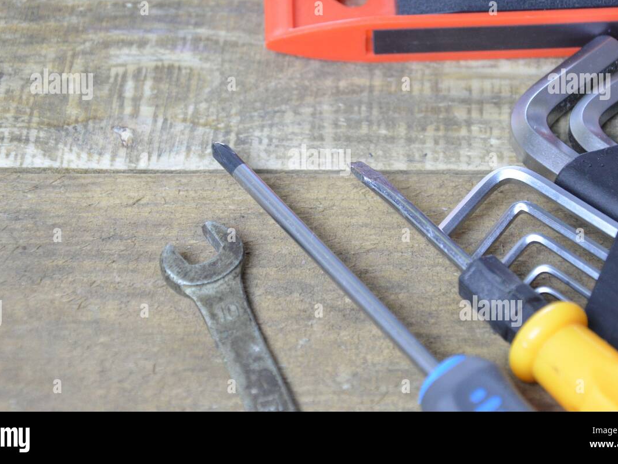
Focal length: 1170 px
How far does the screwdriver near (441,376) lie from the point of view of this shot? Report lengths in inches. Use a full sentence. The screwdriver near (441,376) has a depth from the camera of 10.7 inches.
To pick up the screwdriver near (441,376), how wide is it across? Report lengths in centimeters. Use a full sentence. The breadth of the screwdriver near (441,376) is about 2.7 centimeters.
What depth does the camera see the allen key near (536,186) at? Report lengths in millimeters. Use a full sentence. In camera coordinates, the allen key near (536,186) has a depth of 323 millimeters.
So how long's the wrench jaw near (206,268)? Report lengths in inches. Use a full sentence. The longest side of the wrench jaw near (206,268) is approximately 0.9 inches.
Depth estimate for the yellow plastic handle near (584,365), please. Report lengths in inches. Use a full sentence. The depth of the yellow plastic handle near (584,365) is 10.7 inches.
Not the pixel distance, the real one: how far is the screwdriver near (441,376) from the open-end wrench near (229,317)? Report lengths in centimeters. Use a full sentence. The Euclidean distance from the screwdriver near (441,376) to the open-end wrench near (229,317) measures 6.5 centimeters.
